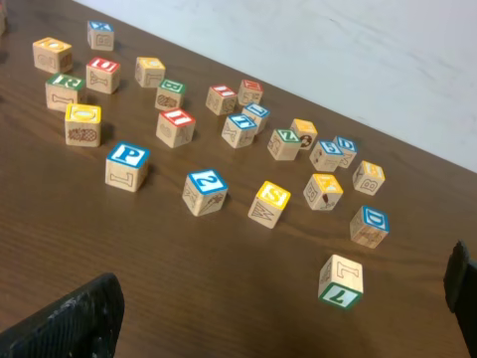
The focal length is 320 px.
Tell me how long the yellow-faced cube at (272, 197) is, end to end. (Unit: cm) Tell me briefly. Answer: About 4.1cm.
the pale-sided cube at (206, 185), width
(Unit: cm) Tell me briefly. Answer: Just about 4.5cm.
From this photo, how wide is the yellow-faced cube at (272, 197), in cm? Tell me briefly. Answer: Looks like 2.8cm.
